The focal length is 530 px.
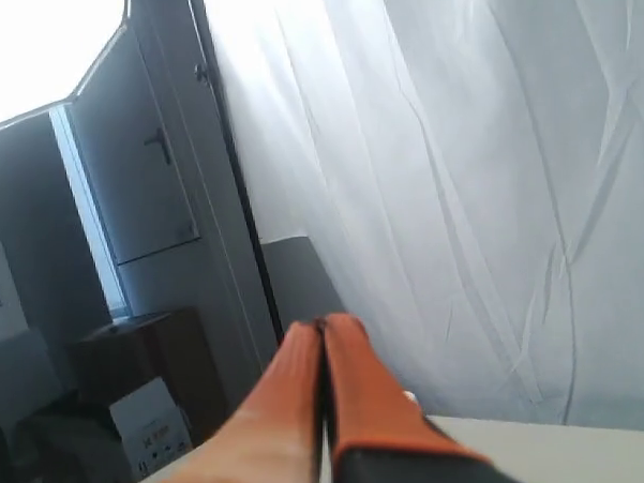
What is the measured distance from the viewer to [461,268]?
2.660ft

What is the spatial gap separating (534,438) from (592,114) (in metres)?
0.407

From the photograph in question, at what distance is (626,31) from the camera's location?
575mm

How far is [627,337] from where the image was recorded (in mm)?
677

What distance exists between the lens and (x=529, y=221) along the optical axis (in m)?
0.715

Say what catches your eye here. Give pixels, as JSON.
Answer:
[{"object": "grey door", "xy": [139, 185]}, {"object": "cardboard box", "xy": [151, 424]}]

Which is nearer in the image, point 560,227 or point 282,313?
point 560,227

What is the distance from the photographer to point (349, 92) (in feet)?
2.809

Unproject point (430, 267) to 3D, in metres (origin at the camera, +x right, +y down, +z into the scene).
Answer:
(0.173, 0.041, 0.849)

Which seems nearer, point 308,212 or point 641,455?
point 641,455

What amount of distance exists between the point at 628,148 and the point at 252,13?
26.41 inches

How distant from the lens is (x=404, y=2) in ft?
2.442

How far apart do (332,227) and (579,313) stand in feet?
1.413

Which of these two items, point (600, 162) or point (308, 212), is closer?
point (600, 162)

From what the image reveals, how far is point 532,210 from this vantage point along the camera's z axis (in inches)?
27.88

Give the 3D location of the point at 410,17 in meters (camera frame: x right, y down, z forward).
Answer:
(0.127, -0.319, 0.744)

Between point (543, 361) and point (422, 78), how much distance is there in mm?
440

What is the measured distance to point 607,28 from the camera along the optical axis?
1.925ft
